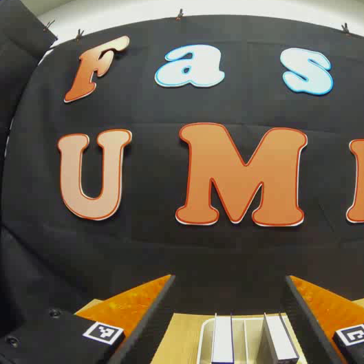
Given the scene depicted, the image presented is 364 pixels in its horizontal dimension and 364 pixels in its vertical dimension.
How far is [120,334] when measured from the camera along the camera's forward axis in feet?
0.220

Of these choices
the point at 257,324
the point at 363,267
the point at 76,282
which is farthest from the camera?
the point at 76,282

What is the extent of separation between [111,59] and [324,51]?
2.895 feet

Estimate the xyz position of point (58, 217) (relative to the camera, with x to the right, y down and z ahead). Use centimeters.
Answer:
(-49.0, 14.8, 75.0)

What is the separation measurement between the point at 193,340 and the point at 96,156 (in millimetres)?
738

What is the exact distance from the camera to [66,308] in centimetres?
73.2

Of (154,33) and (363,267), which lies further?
(154,33)

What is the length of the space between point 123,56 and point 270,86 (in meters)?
0.598

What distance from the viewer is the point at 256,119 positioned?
639mm

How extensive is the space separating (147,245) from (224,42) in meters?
0.878

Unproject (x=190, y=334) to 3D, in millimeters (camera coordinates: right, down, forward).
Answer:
(-7, 533, 533)

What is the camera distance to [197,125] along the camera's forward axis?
660mm

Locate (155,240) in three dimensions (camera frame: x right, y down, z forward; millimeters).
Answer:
(-90, 207, 672)

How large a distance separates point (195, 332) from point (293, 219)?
0.519 meters

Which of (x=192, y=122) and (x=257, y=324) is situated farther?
(x=192, y=122)

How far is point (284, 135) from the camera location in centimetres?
61.4

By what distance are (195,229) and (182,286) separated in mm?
236

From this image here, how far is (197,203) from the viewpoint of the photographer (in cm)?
64.6

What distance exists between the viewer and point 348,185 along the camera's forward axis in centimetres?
56.8

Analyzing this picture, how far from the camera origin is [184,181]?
0.662 meters

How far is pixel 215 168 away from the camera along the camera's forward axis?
2.106ft

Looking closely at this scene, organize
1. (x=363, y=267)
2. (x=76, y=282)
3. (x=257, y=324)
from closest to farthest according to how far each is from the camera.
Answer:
1. (x=257, y=324)
2. (x=363, y=267)
3. (x=76, y=282)
